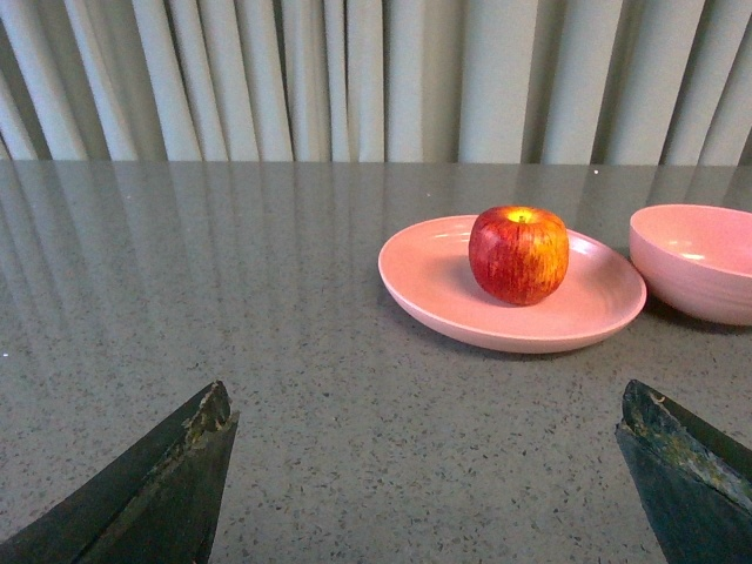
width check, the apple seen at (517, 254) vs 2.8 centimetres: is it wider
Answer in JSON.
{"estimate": true}

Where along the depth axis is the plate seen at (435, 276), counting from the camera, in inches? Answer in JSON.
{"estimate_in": 15.0}

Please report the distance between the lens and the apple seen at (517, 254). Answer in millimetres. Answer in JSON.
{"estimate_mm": 312}

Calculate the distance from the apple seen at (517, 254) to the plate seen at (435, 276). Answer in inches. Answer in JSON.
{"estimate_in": 3.3}

